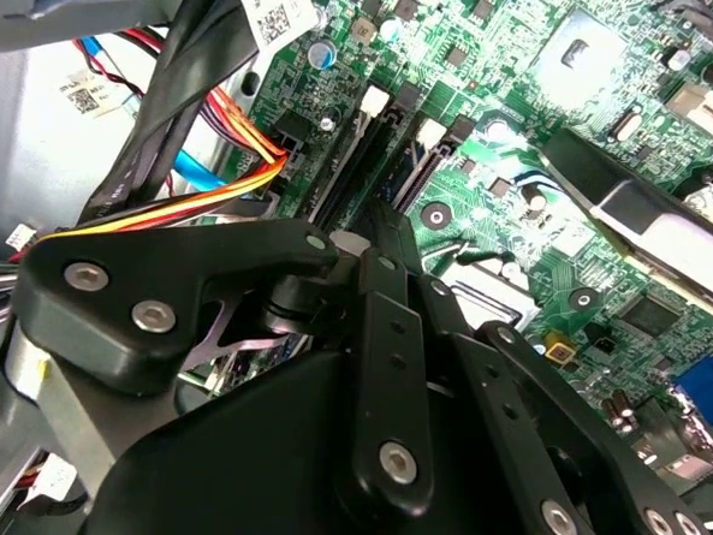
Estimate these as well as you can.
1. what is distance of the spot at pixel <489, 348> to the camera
104 mm.
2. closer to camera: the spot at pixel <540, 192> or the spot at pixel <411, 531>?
The spot at pixel <411, 531>.
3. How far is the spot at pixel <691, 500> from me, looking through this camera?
186 mm.
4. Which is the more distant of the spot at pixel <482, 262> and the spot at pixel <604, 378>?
The spot at pixel <604, 378>.
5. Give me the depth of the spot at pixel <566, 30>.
150 mm.
